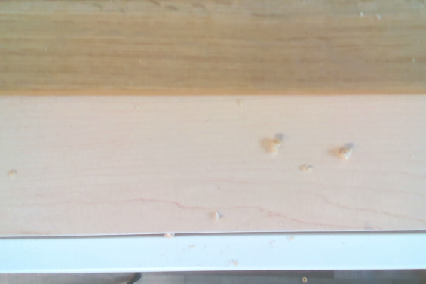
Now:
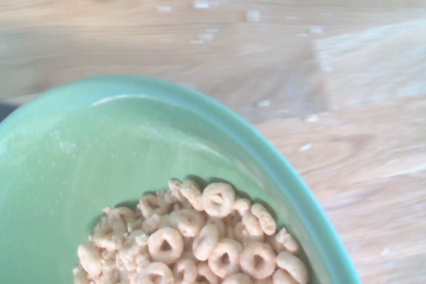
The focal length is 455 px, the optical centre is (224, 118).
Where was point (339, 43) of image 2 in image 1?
out of view
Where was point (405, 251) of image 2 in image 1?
out of view
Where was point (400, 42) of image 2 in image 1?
out of view
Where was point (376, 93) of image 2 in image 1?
out of view
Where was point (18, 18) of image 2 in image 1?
out of view
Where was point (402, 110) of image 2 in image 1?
out of view
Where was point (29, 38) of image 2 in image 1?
out of view
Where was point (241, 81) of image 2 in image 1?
out of view
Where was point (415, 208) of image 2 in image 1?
out of view
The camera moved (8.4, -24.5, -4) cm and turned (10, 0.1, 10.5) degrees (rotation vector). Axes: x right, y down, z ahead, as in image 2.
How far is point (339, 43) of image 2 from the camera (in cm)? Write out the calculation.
Match in image 1: out of view, so can't triangulate
Depth ≈ 30.0 cm
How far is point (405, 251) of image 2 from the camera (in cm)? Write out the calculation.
Match in image 1: out of view, so can't triangulate
Depth ≈ 27.5 cm
